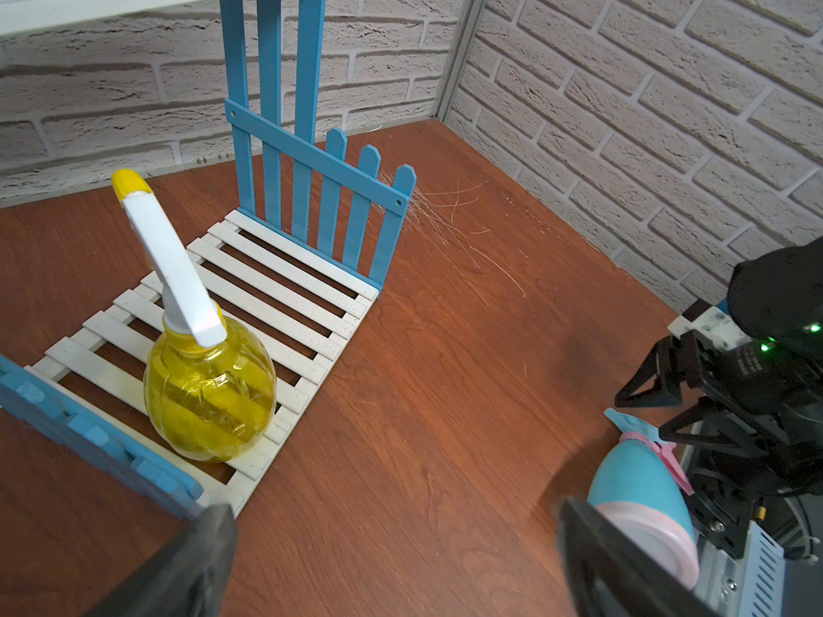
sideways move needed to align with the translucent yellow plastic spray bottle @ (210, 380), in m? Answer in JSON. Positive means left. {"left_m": 0.118}
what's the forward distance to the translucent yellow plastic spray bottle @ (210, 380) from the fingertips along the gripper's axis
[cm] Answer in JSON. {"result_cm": 11.5}
